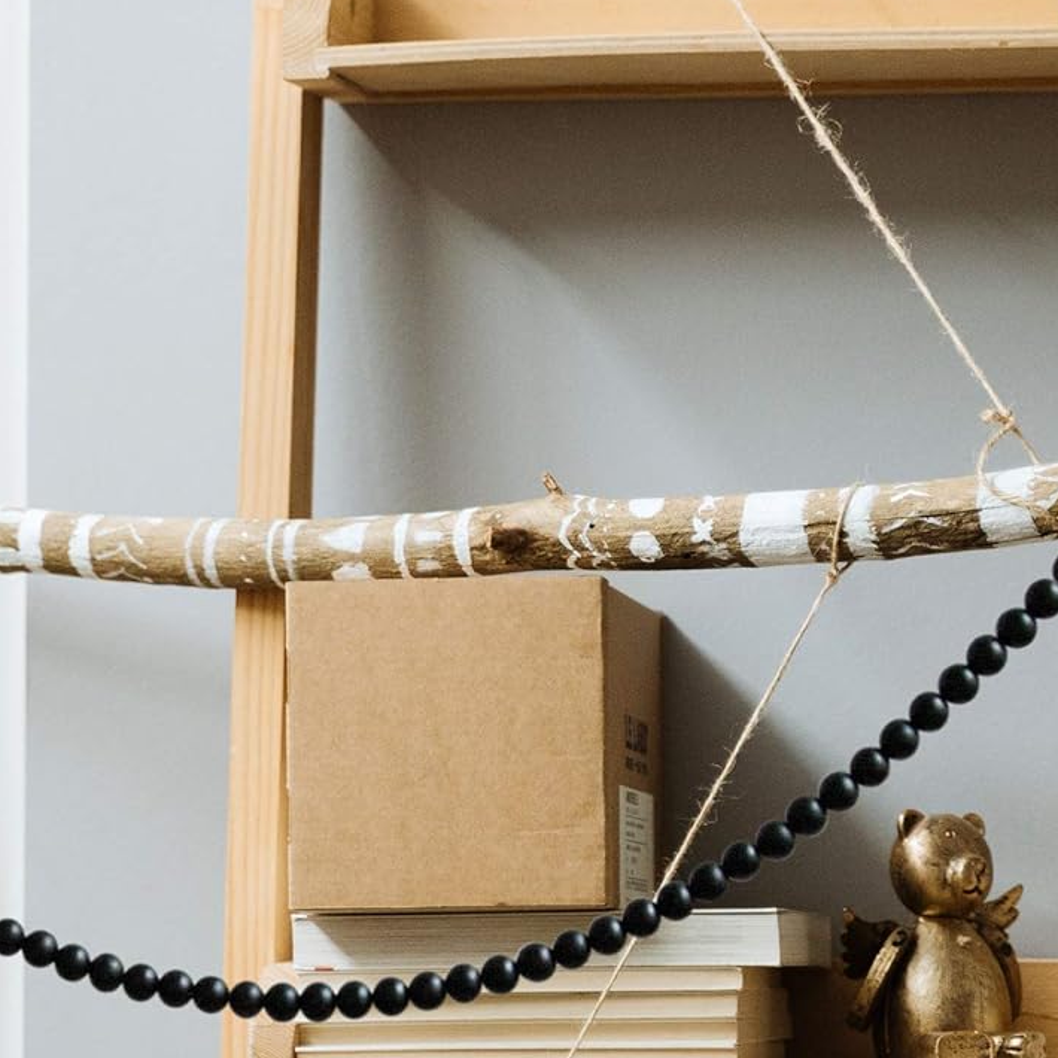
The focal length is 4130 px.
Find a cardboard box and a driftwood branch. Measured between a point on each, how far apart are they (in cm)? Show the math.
Cardboard box: at (470, 745), depth ~ 139.5 cm
Driftwood branch: at (371, 540), depth ~ 142.5 cm
Offset across the image ~ 7.7 cm
Depth offset = 142.5 - 139.5 = 3.0 cm
Distance = sqrt(offset across the image**2 + depth offset**2) = sqrt(7.7**2 + 3.0**2) = 8.3 cm
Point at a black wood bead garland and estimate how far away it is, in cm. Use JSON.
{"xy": [538, 957], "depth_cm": 138.3}
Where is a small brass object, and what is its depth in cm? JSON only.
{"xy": [941, 955], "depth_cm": 144.1}
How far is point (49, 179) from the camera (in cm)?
160.0
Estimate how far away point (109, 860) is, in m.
1.578
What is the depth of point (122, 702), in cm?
158.1
